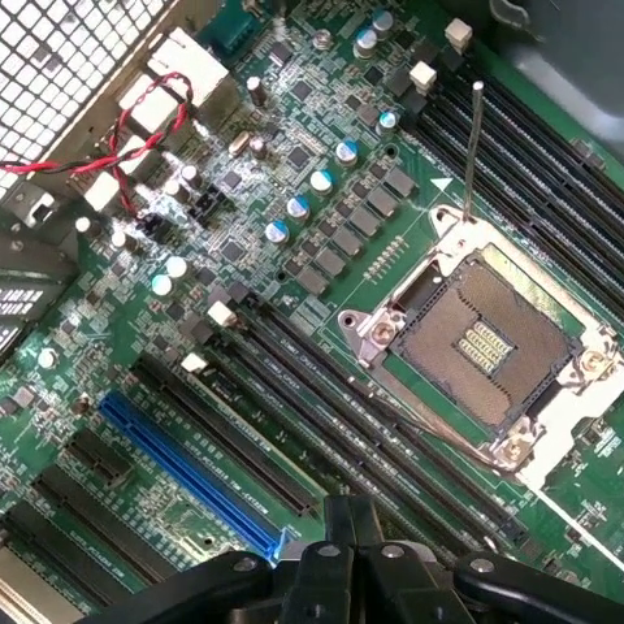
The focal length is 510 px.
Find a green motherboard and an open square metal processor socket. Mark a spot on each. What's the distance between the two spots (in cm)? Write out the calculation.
Green motherboard: at (26, 442), depth ≈ 21.2 cm
Open square metal processor socket: at (481, 341), depth ≈ 20.7 cm
Difference in the image plane ≈ 19.3 cm
Depth difference = 21.2 - 20.7 = 0.5 cm
Total distance = √(difference in the image plane² + depth difference²) = √(19.3² + 0.5²) = 19.3 cm
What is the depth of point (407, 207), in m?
0.206
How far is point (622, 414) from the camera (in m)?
0.207
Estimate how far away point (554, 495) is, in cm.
20.9
